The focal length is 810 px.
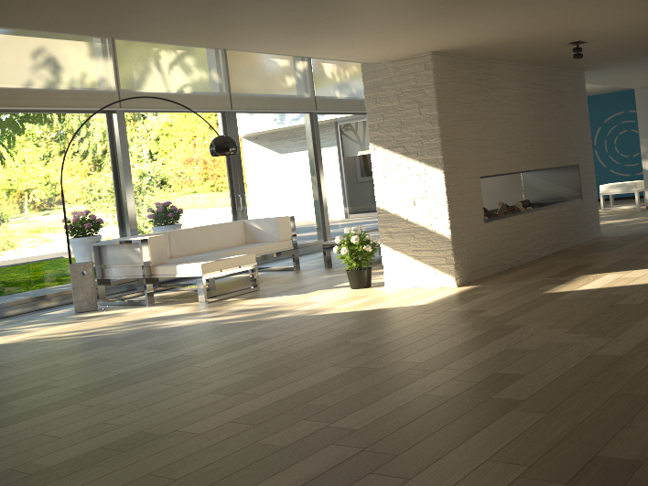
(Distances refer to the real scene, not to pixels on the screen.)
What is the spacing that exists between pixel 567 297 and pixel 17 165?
18.2ft

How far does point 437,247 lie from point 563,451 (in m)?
4.15

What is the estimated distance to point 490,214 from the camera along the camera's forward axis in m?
8.08

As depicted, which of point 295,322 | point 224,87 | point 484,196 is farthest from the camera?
point 484,196

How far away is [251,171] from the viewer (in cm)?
1095

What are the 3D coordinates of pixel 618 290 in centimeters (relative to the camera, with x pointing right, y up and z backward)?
(205, -33, -579)

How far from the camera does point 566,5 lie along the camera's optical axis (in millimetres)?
5352

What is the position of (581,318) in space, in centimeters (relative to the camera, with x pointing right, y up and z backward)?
(152, -45, -491)

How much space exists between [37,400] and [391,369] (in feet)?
6.11

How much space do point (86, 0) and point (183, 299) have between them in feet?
14.9

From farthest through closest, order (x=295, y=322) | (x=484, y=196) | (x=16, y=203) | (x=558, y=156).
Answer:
1. (x=484, y=196)
2. (x=558, y=156)
3. (x=16, y=203)
4. (x=295, y=322)

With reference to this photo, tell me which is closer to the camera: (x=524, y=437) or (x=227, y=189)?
(x=524, y=437)

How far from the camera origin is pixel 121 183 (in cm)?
916

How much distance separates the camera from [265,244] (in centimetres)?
923

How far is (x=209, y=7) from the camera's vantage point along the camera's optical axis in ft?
13.8

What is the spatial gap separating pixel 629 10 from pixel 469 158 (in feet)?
5.95

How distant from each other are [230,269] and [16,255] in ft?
7.44

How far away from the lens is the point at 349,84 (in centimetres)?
1284

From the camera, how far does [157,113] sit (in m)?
9.63

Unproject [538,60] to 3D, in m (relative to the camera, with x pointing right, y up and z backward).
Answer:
(2.13, 1.81, -8.10)

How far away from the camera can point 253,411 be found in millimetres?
3606

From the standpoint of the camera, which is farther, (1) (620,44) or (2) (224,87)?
(2) (224,87)
